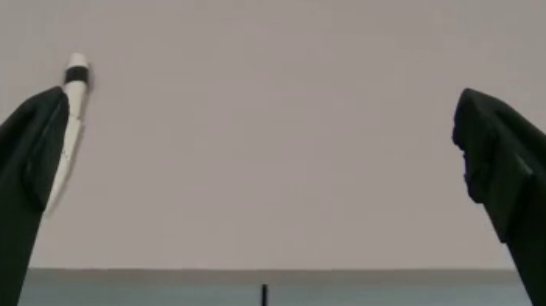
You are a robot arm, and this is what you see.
**Less than 210 millimetres between the lens and the spot at (299,93)?**
No

**For the spot at (316,106) and the spot at (237,247), how much farther from the camera is the first? No need to be exact. Say it as you would aloud.**
Eighty-eight millimetres

**Depth of the spot at (321,81) from the viewer? No need to be exact. Say it as you would aloud.**
Four hundred thirty-six millimetres

**Is the separation between the spot at (16,187) and the camera under 50 millimetres?**
No

**From the camera, how far is the spot at (109,118)? No need to be exact. Say it as you would aloud.**
Three hundred eighty-nine millimetres

**Where along the depth axis is the spot at (385,143), counting from the camera? No need to be exact. Say it as you would aloud.**
Three hundred ninety-one millimetres

